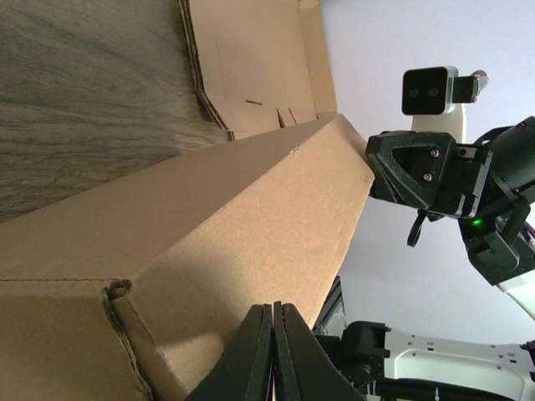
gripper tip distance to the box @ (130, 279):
4.1 centimetres
